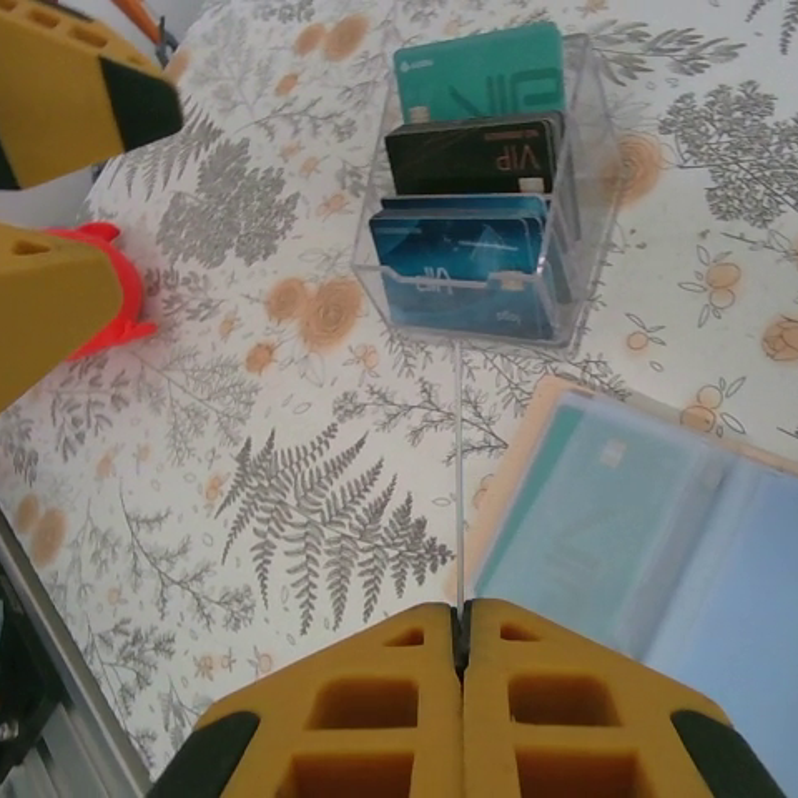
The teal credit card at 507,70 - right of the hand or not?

yep

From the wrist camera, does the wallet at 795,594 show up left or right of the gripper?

right

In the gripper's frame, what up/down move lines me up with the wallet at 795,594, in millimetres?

down by 78mm

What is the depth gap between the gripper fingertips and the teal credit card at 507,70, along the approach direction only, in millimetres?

240mm

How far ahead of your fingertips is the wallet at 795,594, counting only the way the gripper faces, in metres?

0.092m

